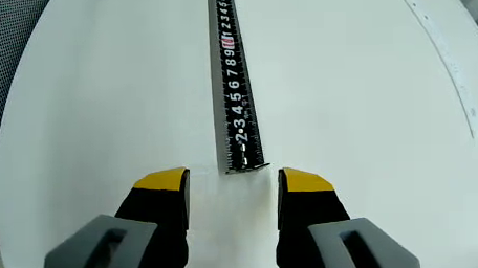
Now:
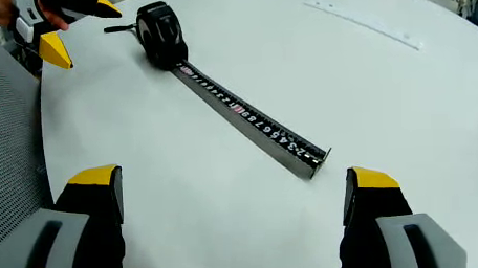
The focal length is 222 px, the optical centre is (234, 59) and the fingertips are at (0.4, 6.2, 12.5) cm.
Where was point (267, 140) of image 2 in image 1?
[220, 98]
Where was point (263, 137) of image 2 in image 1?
[220, 91]
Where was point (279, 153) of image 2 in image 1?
[220, 121]
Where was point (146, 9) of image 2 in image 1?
out of view
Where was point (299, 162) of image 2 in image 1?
[227, 147]
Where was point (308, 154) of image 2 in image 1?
[246, 147]
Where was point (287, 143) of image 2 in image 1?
[237, 117]
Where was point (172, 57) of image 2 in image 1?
out of view
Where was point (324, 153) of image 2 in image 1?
[259, 162]
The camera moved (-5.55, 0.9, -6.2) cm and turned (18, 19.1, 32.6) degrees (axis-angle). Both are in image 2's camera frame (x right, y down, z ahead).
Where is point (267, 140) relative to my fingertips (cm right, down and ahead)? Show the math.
In image 1: (220, 98)
Lens distortion: small
Corrected for the turn = (220, 98) rotated by (-18, -19.1, -32.6) degrees = (189, 204)
Parallax in x = 189 - 267 = -78 px
Pixels from centre = 189 - 234 = -45 px
Depth = (focal length * move right - pixels from centre * move ahead) / parallax = (222 * (-5.55) - (-45) * (-6.2)) / (-78) = (-1232.1 - 279) / (-78) = -1511.1 / (-78) = 19.4 cm
Right of the camera ≈ 3.1 cm
Down from the camera ≈ 7.5 cm
Offset = (right, down, depth) - fingertips = (3.1, 7.5, 19.4) - (0.4, 6.2, 12.5) = (2.7, 1.3, 6.9) cm
Between the fingers? no
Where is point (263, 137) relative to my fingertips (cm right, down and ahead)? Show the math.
In image 1: (220, 91)
Lens distortion: small
Corrected for the turn = (220, 91) rotated by (-18, -19.1, -32.6) degrees = (185, 196)
Parallax in x = 185 - 263 = -78 px
Pixels from centre = 185 - 234 = -49 px
Depth = (focal length * move right - pixels from centre * move ahead) / parallax = (222 * (-5.55) - (-49) * (-6.2)) / (-78) = (-1232.1 - 303.8) / (-78) = -1535.9 / (-78) = 19.7 cm
Right of the camera ≈ 2.7 cm
Down from the camera ≈ 7.2 cm
Offset = (right, down, depth) - fingertips = (2.7, 7.2, 19.7) - (0.4, 6.2, 12.5) = (2.3, 1.0, 7.2) cm
Between the fingers? no
